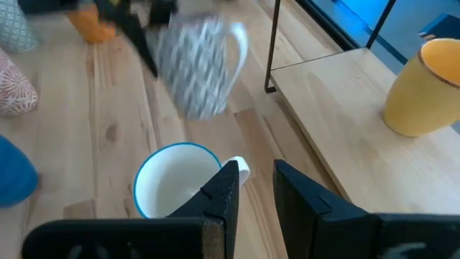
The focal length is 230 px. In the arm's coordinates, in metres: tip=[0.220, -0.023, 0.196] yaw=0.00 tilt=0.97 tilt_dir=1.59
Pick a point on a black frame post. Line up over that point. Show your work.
Black frame post: pixel (272, 50)
Where the gripper would land: (246, 245)
Error right in the picture ~ 0.041 m
Error up in the picture ~ 0.250 m
Picture right, in the arm's axes = (cos(yaw), sin(yaw)) = (cos(0.00), sin(0.00)) = (1.000, 0.000)
Picture up, in the arm's axes = (-sin(yaw), cos(yaw)) = (0.000, 1.000)
Move = error right * picture right + error up * picture up = 0.041 * (1.000, 0.000) + 0.250 * (0.000, 1.000) = (0.041, 0.250) m
New position = tip + move = (0.220, -0.023) + (0.041, 0.250) = (0.261, 0.227) m
Length of the move = sqrt(0.041**2 + 0.250**2) = 0.253 m
Lined up before moving (within 0.02 m)? 0.253 >= 0.02, so no
